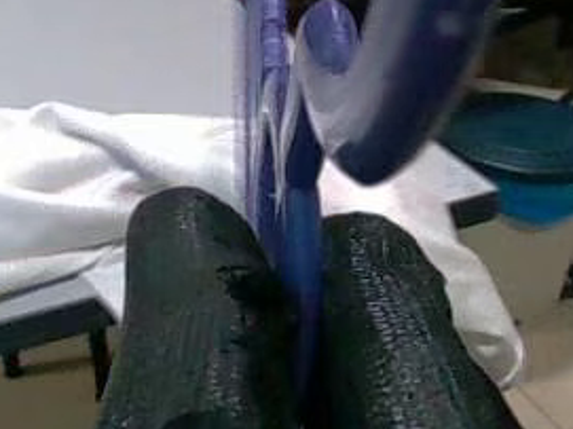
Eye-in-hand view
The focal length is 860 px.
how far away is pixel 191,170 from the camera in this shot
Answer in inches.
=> The z-distance from the camera to pixel 191,170 is 12.9 in.
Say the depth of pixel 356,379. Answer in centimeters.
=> The z-distance from the camera to pixel 356,379 is 6.7 cm.
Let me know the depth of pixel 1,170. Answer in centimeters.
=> Relative to the camera, pixel 1,170 sits at a depth of 31.2 cm.
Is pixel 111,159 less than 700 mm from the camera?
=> Yes
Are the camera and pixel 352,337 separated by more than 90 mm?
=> No
